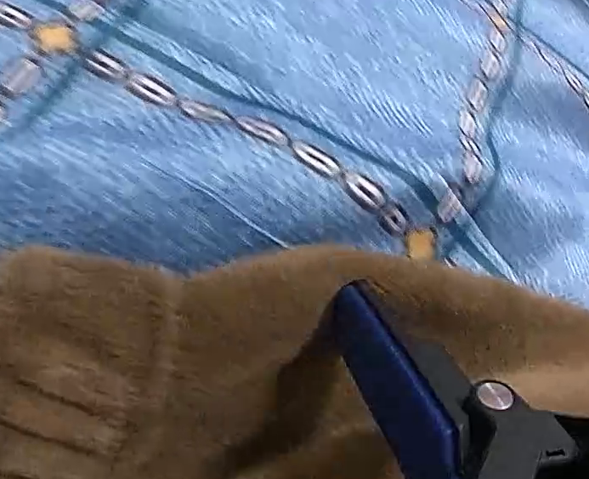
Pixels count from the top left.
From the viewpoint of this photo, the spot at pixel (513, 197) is 0.188 meters away.
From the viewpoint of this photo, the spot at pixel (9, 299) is 0.091 meters away.
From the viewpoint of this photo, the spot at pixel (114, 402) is 0.100 meters away.
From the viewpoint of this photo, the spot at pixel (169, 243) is 0.129 meters away.
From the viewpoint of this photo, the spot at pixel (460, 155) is 0.179 meters away.
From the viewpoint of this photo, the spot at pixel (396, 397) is 0.096 meters away.
